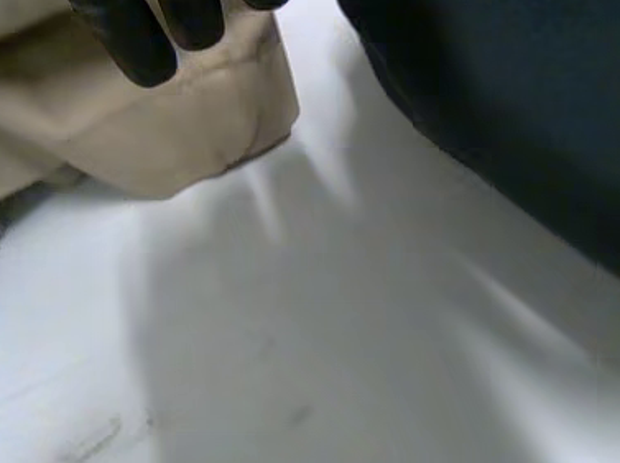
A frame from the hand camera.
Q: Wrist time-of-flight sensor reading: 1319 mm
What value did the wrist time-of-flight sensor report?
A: The wrist time-of-flight sensor reported 1319 mm.
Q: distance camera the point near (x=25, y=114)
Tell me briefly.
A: 8.6 in, roughly.
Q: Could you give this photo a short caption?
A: Tan and dark items on white
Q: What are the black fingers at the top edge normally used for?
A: They are normally used for gripping and picking things up.
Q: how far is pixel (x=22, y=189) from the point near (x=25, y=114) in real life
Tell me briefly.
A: I get 2.0 in.
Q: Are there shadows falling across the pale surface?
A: Yes, broad grey shadows fall across it.
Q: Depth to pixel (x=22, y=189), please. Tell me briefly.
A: Around 10.2 in.
